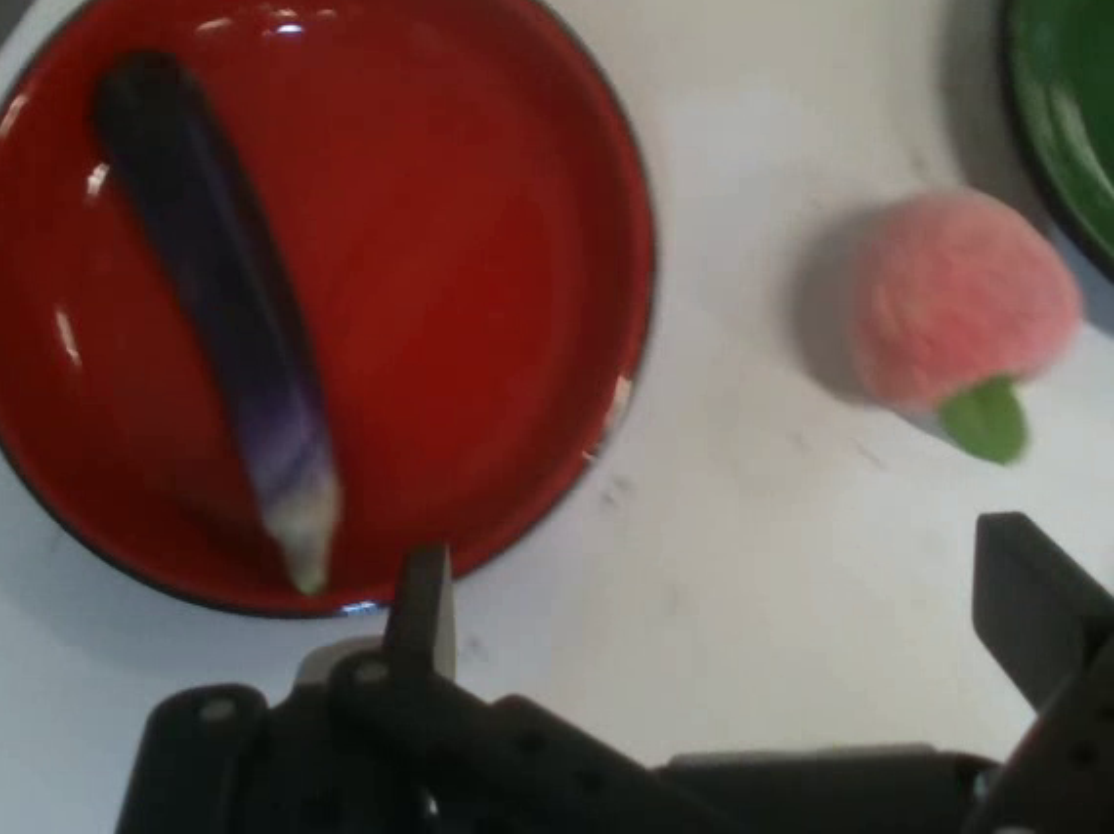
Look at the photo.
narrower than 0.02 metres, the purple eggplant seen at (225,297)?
nope
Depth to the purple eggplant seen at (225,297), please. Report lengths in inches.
Around 15.9 inches.
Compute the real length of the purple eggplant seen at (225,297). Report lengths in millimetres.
I make the purple eggplant seen at (225,297) about 183 millimetres.
